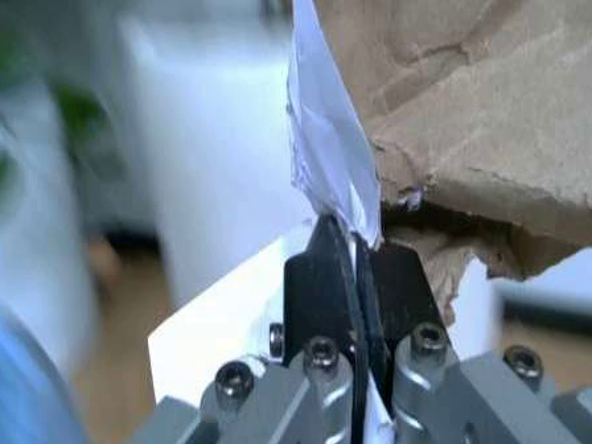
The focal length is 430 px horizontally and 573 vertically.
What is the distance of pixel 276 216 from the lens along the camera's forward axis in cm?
33.8

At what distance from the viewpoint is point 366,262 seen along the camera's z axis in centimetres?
12.0

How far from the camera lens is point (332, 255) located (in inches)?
4.75

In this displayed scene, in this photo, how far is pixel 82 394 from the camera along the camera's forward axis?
33.15 inches
